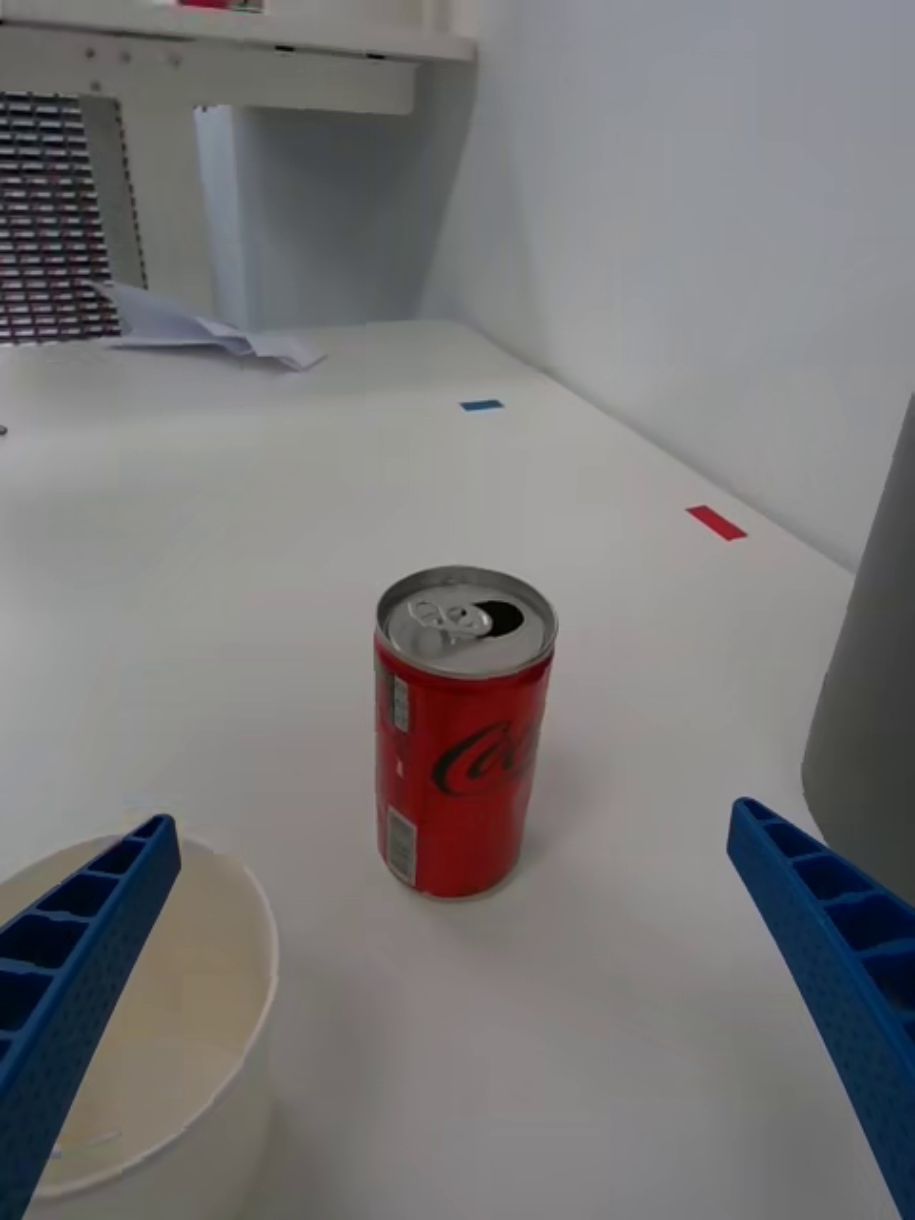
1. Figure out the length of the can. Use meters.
0.110
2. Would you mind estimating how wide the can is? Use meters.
0.048
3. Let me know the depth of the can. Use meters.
0.196
